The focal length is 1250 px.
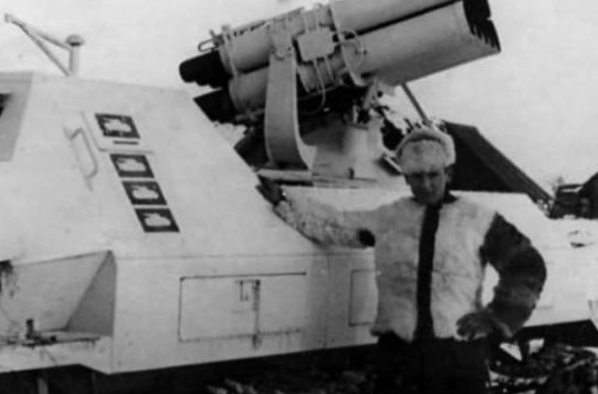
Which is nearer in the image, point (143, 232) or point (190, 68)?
point (143, 232)

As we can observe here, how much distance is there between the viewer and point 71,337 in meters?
5.17

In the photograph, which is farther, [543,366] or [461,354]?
[543,366]

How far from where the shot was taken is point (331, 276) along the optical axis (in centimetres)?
634

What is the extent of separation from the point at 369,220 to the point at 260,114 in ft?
6.79

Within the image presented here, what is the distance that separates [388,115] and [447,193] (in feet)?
8.06

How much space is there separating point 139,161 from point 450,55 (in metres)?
2.64

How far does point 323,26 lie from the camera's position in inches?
300

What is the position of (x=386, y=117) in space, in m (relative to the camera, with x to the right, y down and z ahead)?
(0.58, -0.53, 8.33)

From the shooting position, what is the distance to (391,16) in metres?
7.65

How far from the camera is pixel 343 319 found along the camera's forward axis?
21.0ft

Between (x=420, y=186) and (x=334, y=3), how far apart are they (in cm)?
208

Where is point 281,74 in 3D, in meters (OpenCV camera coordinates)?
(-0.11, -0.74, 7.53)

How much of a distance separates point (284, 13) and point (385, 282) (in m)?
2.45

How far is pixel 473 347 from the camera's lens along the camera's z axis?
18.8 ft

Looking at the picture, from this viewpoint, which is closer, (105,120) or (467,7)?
(105,120)

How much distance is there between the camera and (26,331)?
17.2 ft

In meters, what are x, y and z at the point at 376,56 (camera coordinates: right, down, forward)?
(0.48, -0.86, 7.69)

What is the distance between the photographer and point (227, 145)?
21.2ft

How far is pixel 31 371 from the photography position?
5215 mm

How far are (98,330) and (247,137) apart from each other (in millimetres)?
2878
